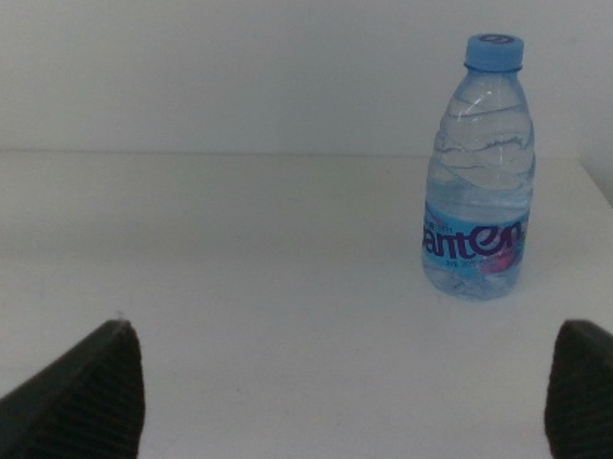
tcp to the blue cap along the approach axis, how far
[A] 131.5 cm
[B] 28.3 cm
[C] 13.1 cm
[D] 61.0 cm
B
Does the bottle lie left or right of the jaws?
[A] left
[B] right
B
Depth to the bottle, please.
[A] 40.6 cm
[B] 67.1 cm
A
Before grasping the blue cap, what lateral and vertical alignment move is needed?
[A] left 9.5 cm, up 1.4 cm
[B] right 9.5 cm, up 1.4 cm
B
